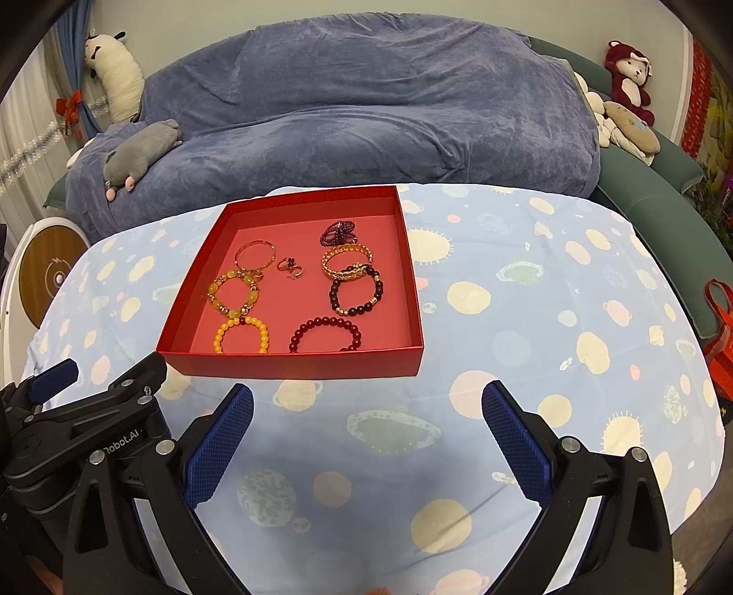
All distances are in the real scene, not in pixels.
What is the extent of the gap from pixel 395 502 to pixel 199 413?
0.191m

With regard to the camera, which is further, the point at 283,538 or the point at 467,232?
the point at 467,232

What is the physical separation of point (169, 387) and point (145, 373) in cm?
17.2

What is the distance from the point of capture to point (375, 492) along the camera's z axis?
0.594 feet

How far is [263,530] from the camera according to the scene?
0.160 m

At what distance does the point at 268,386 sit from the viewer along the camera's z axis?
0.239 m

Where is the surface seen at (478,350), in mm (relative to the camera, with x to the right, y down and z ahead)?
(103, 39, 249)

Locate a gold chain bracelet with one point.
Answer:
(347, 262)

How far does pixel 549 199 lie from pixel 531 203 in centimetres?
5.7

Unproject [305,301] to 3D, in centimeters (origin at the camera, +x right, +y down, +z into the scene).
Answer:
(-6.6, -0.7, 29.6)

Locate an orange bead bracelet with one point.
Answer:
[242, 337]

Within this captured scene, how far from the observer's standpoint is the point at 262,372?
229 millimetres

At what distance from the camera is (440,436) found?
0.671ft

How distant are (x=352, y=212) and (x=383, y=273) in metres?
0.118

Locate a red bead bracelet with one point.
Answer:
(326, 337)

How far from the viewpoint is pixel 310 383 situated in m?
0.240

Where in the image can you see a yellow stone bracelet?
(232, 294)

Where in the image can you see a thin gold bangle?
(255, 256)

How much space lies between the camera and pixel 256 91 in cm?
89.7

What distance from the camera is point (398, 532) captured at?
0.160 m

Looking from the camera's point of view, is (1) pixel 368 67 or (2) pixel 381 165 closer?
(2) pixel 381 165

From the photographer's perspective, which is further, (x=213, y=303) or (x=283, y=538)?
(x=213, y=303)

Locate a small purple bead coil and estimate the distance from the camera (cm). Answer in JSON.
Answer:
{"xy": [339, 232], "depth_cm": 34.0}
